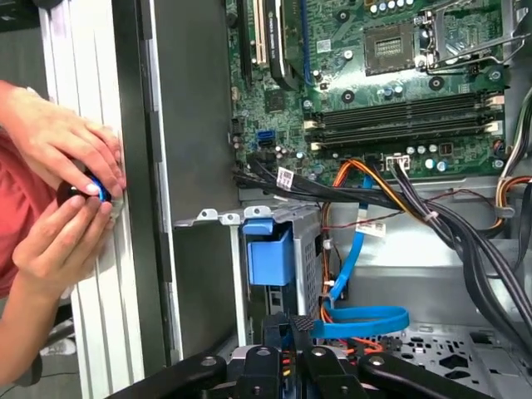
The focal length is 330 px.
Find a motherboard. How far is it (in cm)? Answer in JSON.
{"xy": [379, 82], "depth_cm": 29.9}
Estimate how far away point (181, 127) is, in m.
0.24
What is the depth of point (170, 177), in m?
0.23
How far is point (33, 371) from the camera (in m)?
0.57
